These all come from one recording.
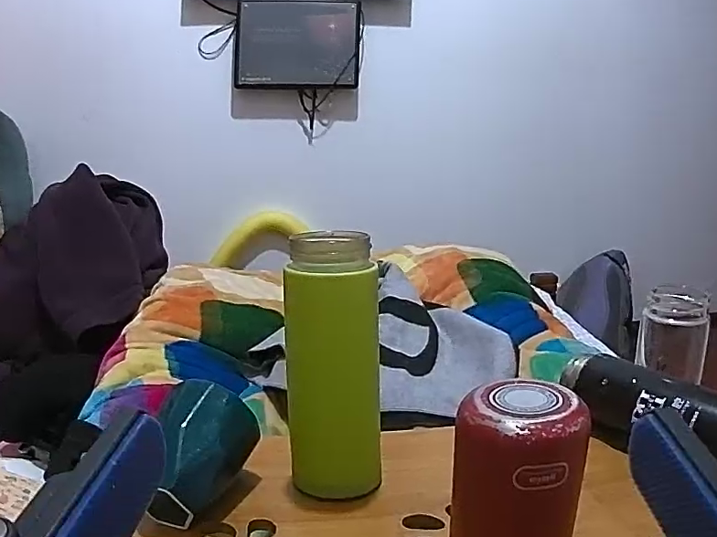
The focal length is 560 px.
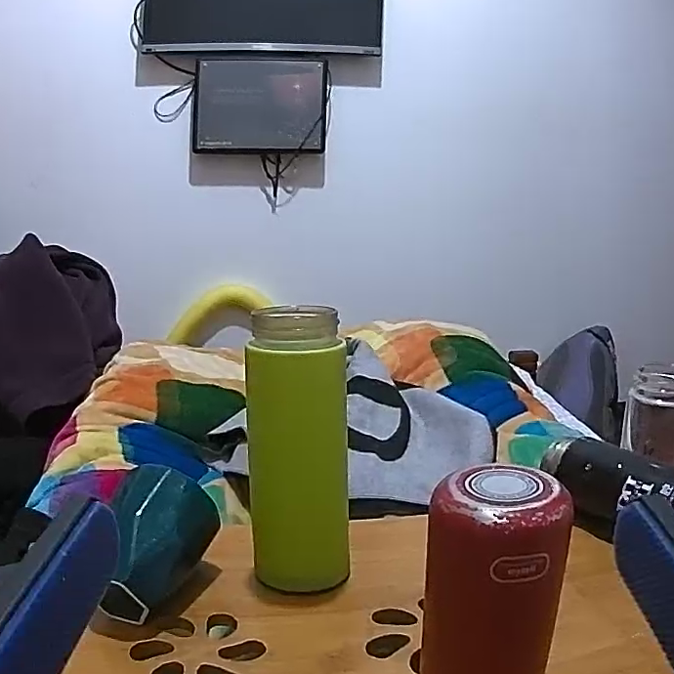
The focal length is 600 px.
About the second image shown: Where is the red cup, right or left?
Right
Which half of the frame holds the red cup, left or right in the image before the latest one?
Right
